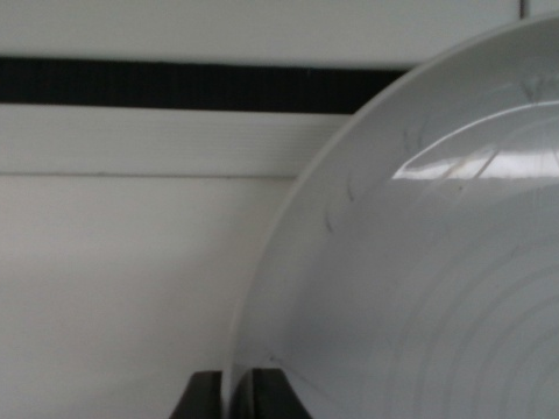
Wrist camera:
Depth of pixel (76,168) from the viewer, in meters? It's about 0.121 m away.
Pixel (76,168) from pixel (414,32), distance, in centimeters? About 8.5 cm, straight-line.
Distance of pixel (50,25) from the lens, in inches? Roughly 4.7 in from the viewpoint.
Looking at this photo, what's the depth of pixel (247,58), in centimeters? The camera is 12.3 cm from pixel (247,58).
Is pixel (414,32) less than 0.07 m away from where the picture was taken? Nope.
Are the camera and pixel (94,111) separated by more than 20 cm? Nope.
